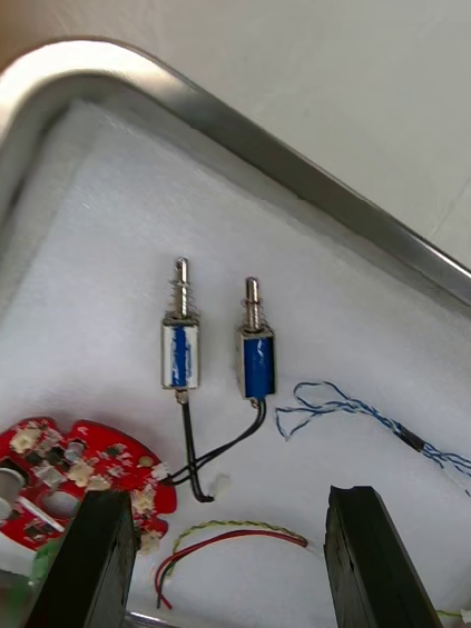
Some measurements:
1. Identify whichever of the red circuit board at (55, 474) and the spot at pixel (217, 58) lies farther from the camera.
The red circuit board at (55, 474).
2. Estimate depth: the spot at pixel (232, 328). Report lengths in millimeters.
193 mm.
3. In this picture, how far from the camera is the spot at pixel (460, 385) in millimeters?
223 mm.
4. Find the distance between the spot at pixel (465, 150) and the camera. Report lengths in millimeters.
185 mm.
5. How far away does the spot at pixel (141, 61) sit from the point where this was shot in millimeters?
127 mm.
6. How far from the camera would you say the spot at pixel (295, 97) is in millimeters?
166 mm.
